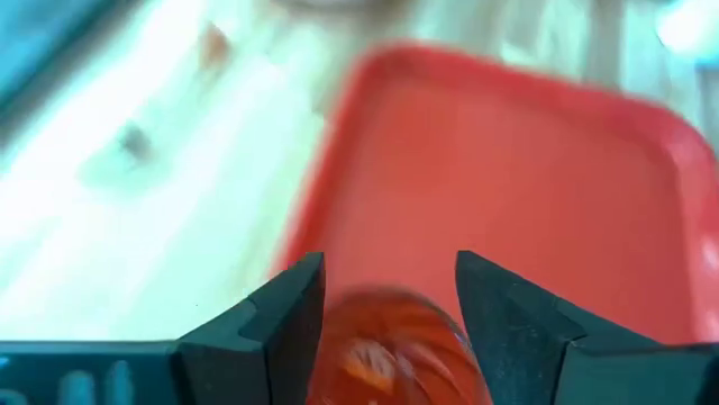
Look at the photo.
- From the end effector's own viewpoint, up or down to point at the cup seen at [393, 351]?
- Down
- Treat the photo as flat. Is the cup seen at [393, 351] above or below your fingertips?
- Below
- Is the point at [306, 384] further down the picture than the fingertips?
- Yes
